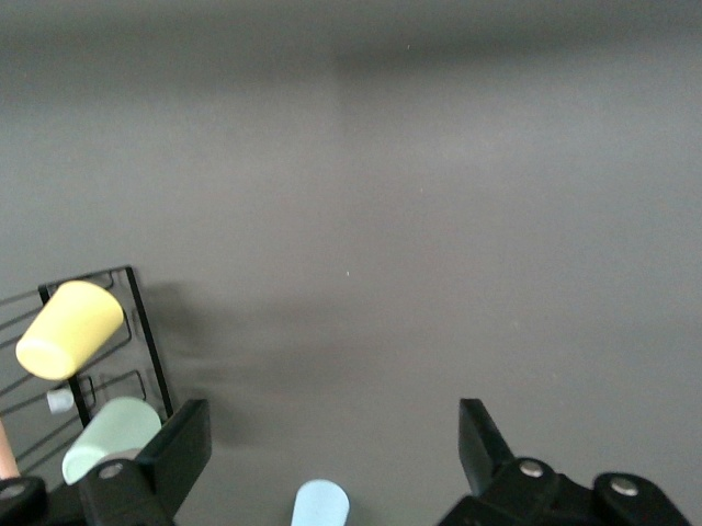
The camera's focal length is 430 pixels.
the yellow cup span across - 70 millimeters
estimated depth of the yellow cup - 458 millimeters
